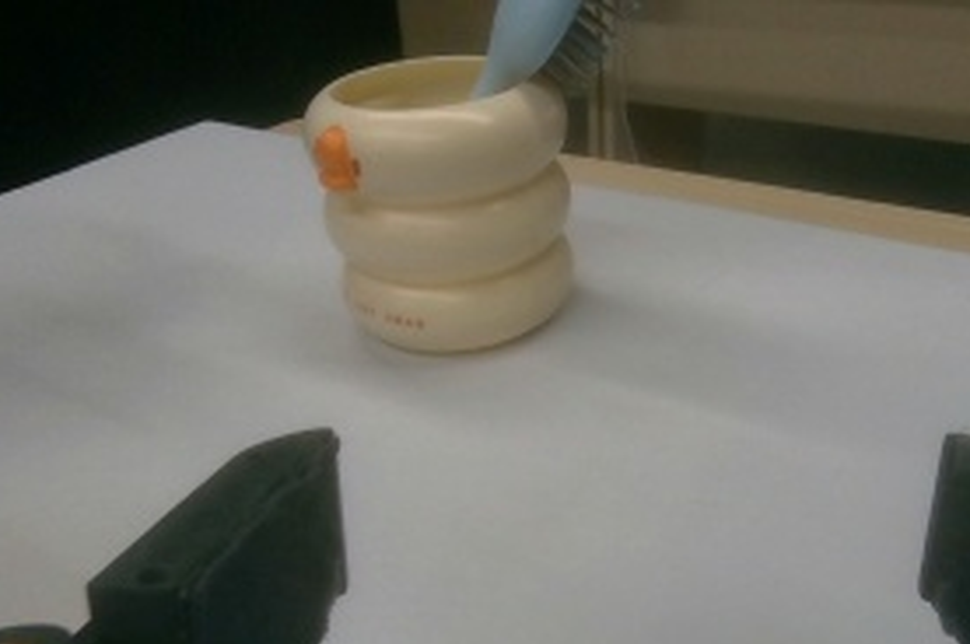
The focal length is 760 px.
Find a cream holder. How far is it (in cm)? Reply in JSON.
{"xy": [435, 159], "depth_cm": 27.0}
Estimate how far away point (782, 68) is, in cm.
152.7
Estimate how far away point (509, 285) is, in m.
0.309
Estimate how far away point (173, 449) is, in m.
0.283
